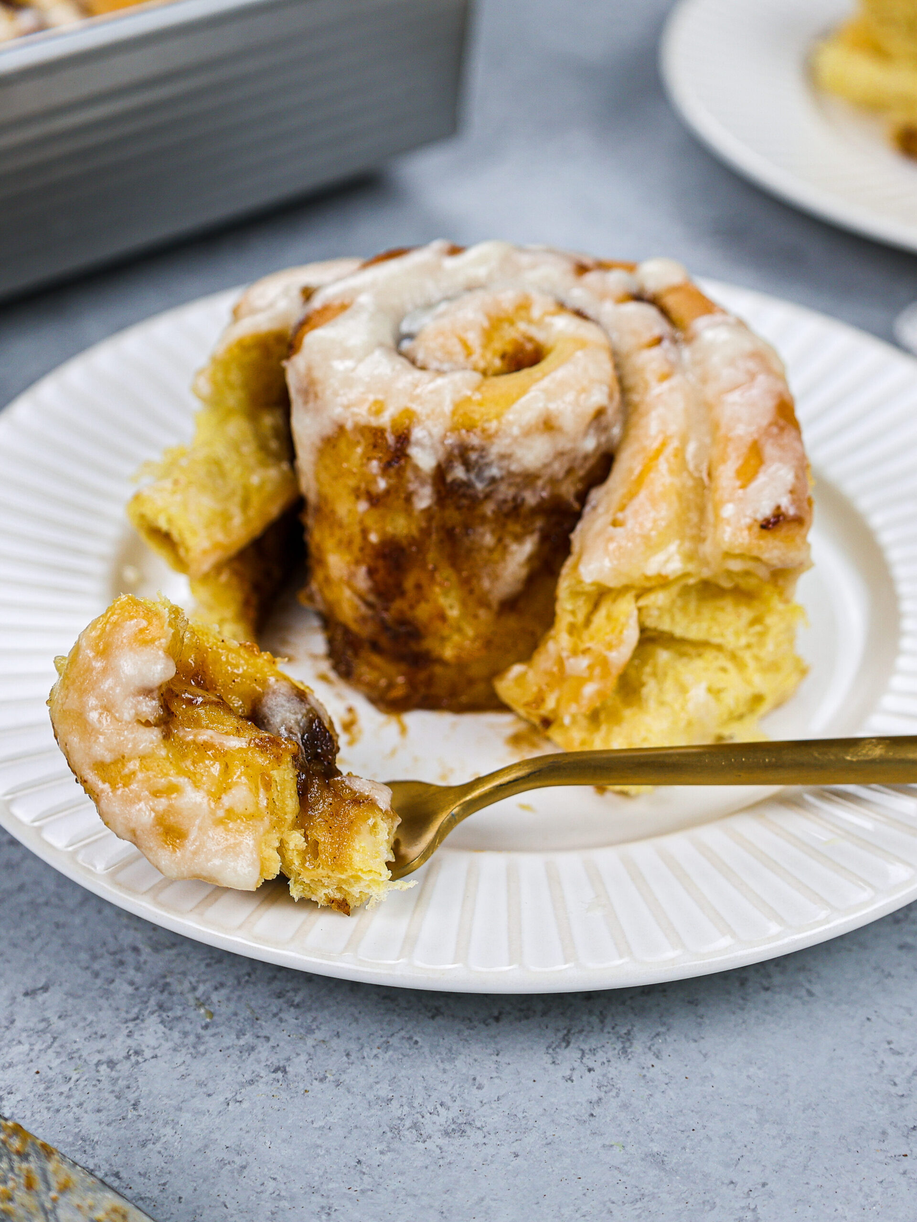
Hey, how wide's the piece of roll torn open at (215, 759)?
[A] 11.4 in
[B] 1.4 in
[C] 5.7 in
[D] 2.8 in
[B]
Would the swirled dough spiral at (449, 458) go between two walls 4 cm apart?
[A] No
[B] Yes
[A]
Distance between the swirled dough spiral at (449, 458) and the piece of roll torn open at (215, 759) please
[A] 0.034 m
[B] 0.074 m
[B]
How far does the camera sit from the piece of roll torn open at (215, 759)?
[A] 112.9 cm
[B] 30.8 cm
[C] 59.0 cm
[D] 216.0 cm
[B]
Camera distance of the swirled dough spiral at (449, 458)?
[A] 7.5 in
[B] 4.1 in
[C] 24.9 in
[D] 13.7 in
[D]
